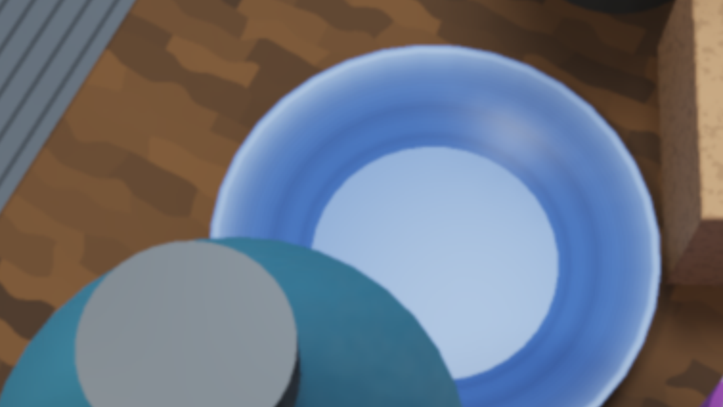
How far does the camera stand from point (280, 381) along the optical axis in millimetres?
221

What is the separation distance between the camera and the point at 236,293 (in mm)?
226

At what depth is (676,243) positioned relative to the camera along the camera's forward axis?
0.535 metres

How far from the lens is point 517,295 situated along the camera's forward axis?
548mm

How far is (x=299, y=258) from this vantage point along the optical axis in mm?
297

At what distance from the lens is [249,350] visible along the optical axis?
22.3 centimetres

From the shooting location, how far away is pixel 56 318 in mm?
302

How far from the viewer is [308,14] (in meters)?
0.590
